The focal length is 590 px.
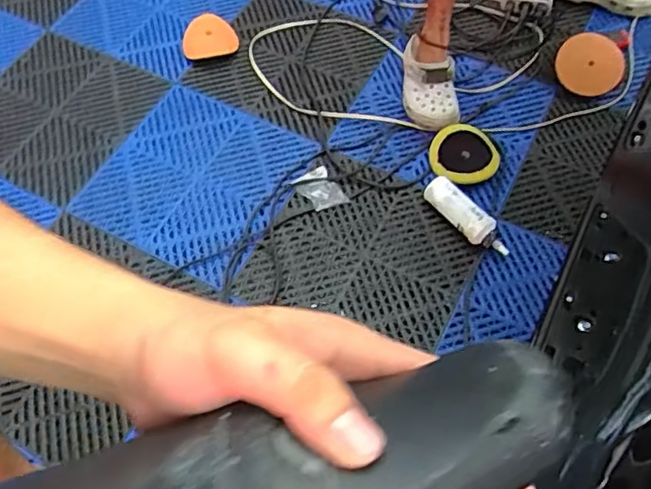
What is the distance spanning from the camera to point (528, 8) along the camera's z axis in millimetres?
1471

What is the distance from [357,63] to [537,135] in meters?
0.456

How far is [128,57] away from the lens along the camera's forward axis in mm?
1483

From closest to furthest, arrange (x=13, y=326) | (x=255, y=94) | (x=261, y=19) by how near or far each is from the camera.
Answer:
(x=13, y=326) < (x=255, y=94) < (x=261, y=19)

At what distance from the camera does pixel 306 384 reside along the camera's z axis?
0.187 metres

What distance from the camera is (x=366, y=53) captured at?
1438mm

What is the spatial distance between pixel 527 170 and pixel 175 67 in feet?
2.831

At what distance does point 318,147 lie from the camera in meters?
1.296

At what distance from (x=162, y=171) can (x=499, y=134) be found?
761 mm

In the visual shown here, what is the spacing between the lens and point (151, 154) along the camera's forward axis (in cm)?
133.2

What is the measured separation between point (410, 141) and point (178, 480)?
1177 mm

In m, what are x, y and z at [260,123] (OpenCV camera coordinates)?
(-0.148, -0.275, 1.334)

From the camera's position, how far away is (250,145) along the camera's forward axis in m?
1.310

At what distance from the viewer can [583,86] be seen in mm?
1351

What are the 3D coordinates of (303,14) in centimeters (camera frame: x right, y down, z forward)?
(-5.7, -59.0, 150.6)

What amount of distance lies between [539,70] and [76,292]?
1364mm

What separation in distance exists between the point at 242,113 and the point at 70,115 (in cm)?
43.1

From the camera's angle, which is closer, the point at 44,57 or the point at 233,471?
the point at 233,471

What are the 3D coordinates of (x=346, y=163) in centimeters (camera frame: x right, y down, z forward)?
(4.6, -17.5, 127.4)

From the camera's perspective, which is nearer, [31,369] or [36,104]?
[31,369]

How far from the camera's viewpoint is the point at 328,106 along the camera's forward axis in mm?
1361

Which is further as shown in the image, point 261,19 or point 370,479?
point 261,19

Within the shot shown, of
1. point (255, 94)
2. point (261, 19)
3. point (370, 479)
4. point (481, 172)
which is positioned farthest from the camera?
point (261, 19)
